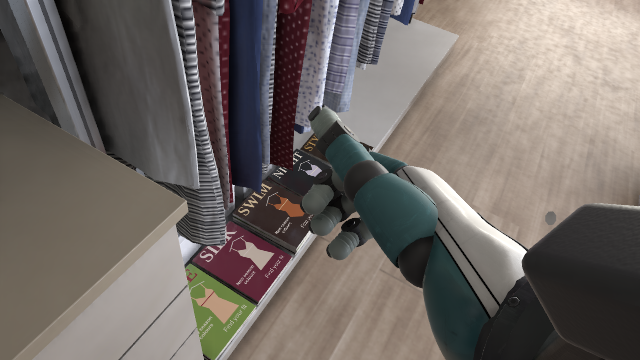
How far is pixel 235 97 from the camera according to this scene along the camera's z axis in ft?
2.65

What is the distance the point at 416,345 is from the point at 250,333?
1.528 feet

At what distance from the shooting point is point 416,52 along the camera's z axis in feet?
7.00

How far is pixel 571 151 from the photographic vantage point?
1.89 m

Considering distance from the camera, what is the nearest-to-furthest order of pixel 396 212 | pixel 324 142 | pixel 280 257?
pixel 396 212 < pixel 324 142 < pixel 280 257

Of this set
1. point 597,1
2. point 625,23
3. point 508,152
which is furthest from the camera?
point 597,1

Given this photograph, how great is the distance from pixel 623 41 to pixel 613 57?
278mm

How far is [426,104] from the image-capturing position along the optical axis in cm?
199.5

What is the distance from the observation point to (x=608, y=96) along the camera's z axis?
7.341 feet

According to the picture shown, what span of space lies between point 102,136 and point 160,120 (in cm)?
19.0

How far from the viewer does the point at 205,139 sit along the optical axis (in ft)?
2.24

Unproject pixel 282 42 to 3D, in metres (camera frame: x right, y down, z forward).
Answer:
(-0.075, -0.273, 0.857)

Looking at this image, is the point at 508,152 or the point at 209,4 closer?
the point at 209,4

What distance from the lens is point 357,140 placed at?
0.719 ft

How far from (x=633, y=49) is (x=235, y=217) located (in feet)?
8.90

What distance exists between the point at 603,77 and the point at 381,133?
1.53 metres

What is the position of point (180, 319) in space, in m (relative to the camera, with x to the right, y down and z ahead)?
(-0.241, 0.241, 0.745)

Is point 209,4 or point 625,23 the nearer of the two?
point 209,4

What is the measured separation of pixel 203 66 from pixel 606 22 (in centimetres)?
316.5

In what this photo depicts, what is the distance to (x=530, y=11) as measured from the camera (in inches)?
111.52

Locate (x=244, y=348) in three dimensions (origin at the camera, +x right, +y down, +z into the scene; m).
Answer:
(-0.202, 0.450, 1.152)

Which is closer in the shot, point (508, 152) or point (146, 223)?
point (146, 223)

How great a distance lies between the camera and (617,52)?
101.87 inches
